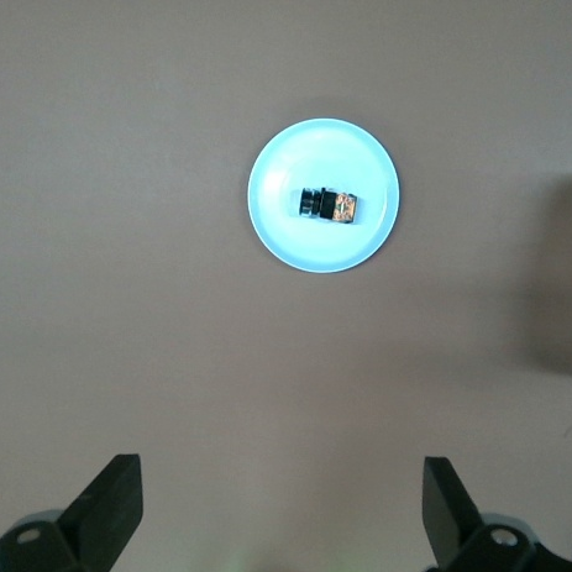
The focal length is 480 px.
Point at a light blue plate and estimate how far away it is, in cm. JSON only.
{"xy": [318, 153], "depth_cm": 58.7}
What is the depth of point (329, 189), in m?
0.595
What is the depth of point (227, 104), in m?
0.590
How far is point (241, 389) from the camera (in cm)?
65.4
